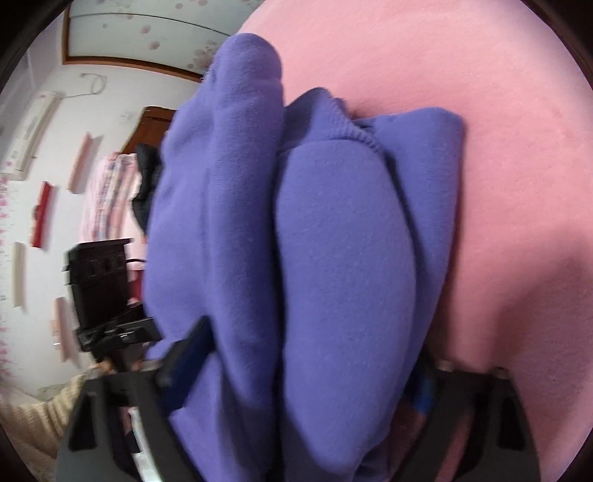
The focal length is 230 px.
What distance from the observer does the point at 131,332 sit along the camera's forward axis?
0.517 ft

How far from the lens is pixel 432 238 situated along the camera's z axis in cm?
5.9

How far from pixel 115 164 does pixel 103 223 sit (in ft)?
0.985

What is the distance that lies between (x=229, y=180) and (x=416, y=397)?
97mm

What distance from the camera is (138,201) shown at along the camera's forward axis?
441 mm

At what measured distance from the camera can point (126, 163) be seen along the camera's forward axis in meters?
0.836

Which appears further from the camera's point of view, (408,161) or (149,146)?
(149,146)

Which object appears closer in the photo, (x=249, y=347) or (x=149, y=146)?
(x=249, y=347)

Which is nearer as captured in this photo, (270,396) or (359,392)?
(359,392)

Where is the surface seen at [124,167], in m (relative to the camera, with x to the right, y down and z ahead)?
(-0.866, -0.441, 0.831)

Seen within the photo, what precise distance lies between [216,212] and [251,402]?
6.7 cm

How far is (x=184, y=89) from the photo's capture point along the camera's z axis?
5.223 feet

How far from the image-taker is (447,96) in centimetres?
6.0

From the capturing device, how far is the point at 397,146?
6.7 centimetres

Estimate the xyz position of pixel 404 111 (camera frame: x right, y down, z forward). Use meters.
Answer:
(0.048, -0.064, 0.078)

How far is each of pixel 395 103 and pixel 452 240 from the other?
69mm

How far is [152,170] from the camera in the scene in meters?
0.476
